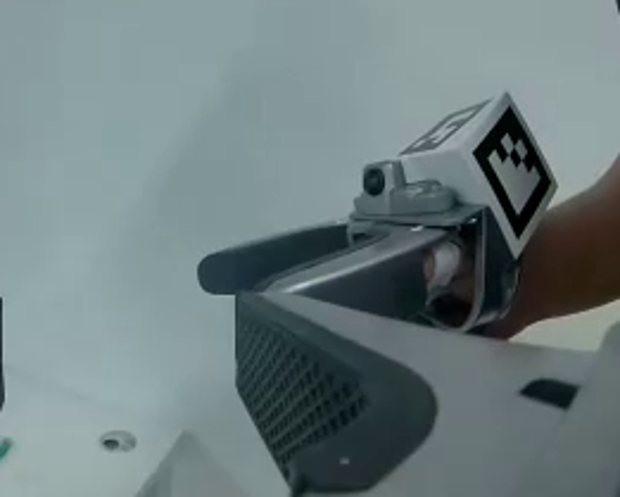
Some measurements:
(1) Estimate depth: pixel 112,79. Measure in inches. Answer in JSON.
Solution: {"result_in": 24.1}
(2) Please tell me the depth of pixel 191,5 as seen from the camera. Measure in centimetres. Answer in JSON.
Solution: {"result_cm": 59.3}
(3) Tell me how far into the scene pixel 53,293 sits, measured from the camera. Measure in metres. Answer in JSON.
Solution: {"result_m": 0.682}
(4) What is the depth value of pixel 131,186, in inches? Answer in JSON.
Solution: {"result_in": 25.5}
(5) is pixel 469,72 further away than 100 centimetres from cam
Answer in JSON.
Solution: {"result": false}
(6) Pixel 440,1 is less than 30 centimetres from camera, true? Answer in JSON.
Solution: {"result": false}
